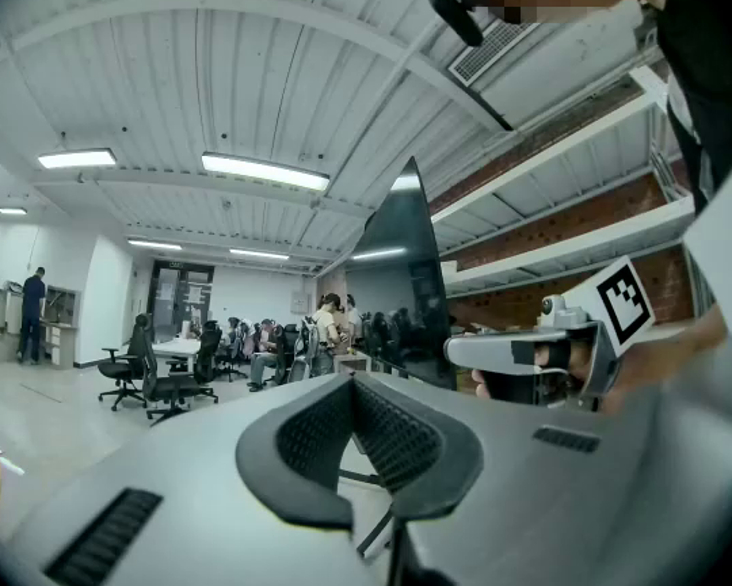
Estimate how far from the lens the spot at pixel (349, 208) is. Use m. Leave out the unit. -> 2.74
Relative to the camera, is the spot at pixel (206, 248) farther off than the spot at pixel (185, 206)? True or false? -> true
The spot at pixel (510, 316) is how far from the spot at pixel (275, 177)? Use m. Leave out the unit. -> 2.29
